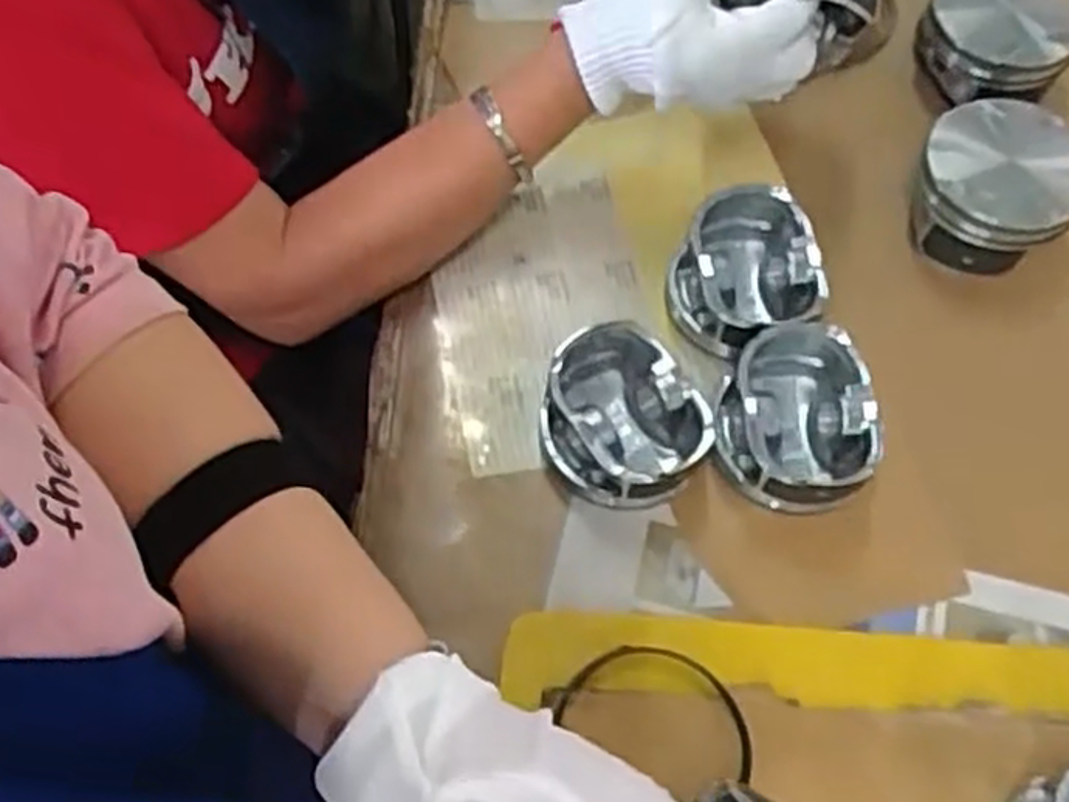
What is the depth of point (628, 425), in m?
0.52
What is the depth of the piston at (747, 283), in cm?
57.4
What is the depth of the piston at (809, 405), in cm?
53.4
